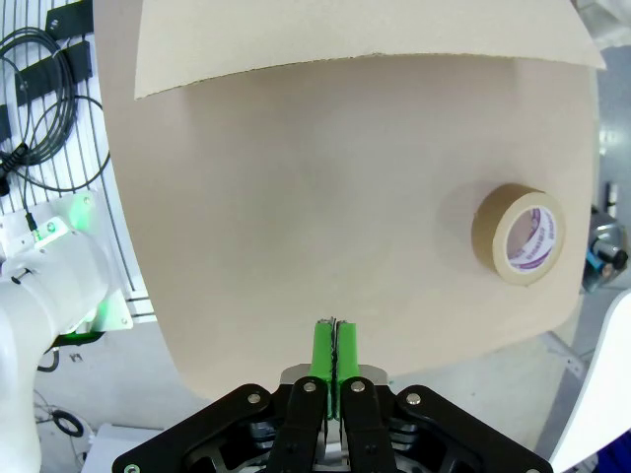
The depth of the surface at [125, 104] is 31 centimeters.
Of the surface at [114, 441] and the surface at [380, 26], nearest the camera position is the surface at [380, 26].
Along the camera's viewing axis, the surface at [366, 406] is 9 centimeters out.
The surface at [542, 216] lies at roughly 37 centimeters from the camera.
